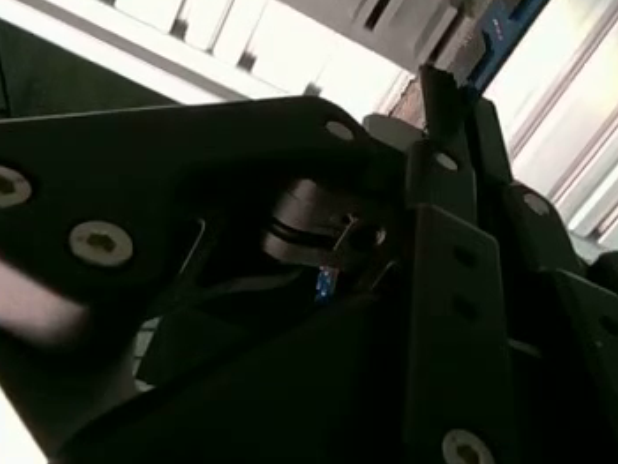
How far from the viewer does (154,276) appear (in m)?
0.079

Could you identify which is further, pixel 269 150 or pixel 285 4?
pixel 285 4

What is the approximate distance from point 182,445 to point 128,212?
0.098ft

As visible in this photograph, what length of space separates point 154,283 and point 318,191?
0.040 metres

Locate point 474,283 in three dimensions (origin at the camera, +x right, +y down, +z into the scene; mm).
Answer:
(22, 7, 91)

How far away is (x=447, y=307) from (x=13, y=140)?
0.182ft

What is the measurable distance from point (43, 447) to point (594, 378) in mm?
61

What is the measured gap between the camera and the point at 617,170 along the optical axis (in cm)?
39.3

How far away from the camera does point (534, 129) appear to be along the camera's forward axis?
385 millimetres

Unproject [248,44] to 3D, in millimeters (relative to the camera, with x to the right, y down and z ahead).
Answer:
(-33, -103, 383)

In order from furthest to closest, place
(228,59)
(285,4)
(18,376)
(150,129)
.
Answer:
1. (228,59)
2. (285,4)
3. (150,129)
4. (18,376)

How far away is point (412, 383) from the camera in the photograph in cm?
7.3

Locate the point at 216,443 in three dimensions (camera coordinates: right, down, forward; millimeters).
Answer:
(-8, 19, 67)

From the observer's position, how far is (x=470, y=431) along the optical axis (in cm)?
7.1

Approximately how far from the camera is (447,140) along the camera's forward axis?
0.434ft

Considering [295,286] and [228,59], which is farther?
[228,59]

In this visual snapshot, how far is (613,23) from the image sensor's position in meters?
0.341

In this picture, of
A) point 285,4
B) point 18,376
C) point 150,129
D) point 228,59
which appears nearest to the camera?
point 18,376

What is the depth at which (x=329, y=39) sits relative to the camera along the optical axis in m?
0.372

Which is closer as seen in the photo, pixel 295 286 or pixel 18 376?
pixel 18 376

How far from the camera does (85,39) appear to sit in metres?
0.391

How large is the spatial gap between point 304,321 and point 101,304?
2.3 cm

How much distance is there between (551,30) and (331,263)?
0.941ft
